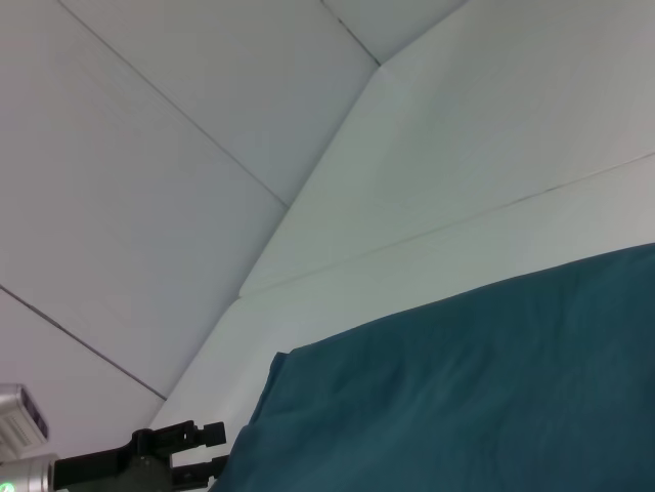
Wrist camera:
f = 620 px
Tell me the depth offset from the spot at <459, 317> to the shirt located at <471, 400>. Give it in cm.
-7.7 cm

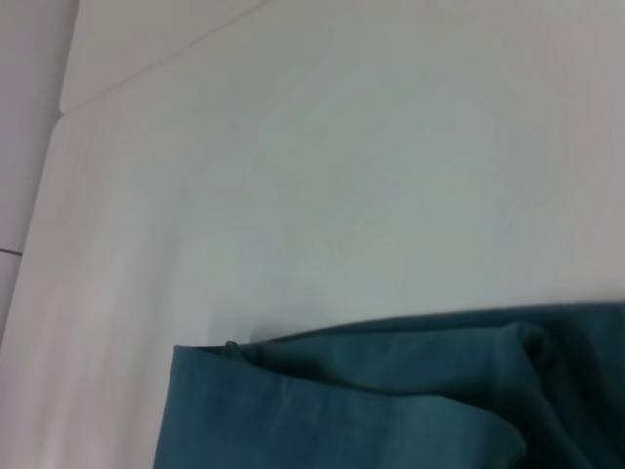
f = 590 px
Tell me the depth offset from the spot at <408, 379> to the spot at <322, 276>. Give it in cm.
6.8 cm

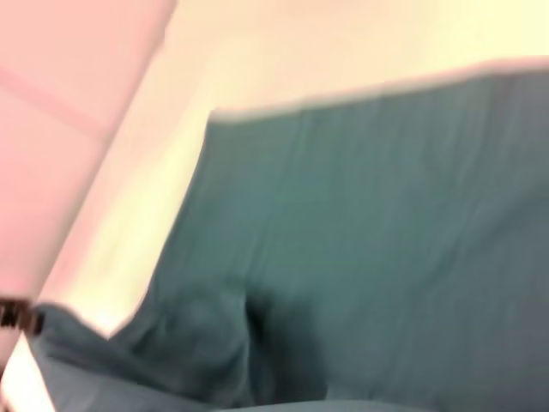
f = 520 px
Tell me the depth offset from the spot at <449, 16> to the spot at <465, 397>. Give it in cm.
-14.4 cm

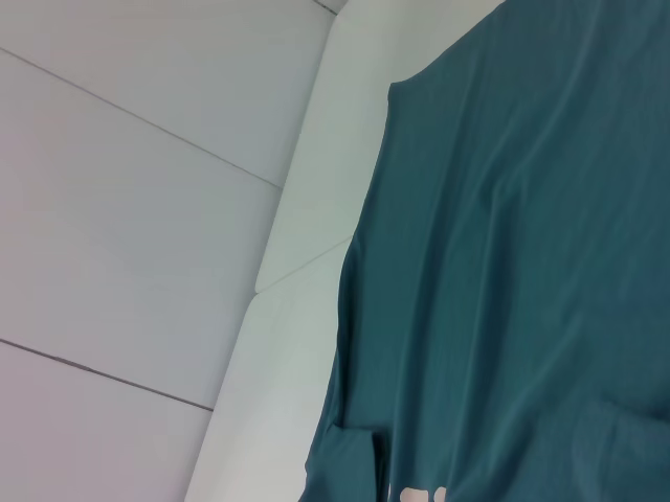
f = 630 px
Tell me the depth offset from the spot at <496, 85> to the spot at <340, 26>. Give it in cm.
62.8 cm

